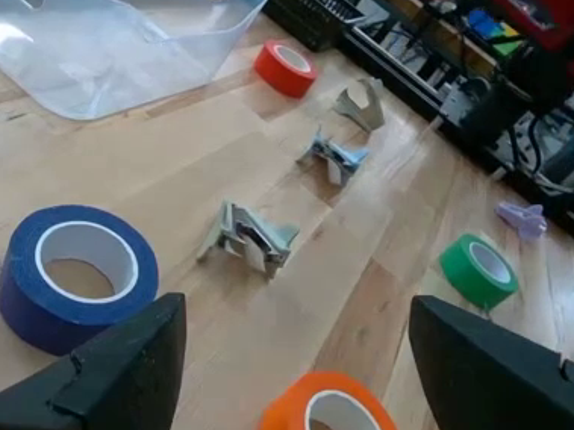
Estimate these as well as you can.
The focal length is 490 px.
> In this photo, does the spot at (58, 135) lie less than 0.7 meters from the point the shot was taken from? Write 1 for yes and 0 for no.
1
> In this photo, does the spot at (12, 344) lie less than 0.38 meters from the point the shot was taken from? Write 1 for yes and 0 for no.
1
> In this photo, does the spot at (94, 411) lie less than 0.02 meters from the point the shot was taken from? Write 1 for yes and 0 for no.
0
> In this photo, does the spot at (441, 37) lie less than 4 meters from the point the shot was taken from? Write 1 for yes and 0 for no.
1
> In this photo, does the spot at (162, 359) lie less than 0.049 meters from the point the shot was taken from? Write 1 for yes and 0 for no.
0
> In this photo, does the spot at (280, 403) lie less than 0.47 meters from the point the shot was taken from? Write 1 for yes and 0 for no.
1
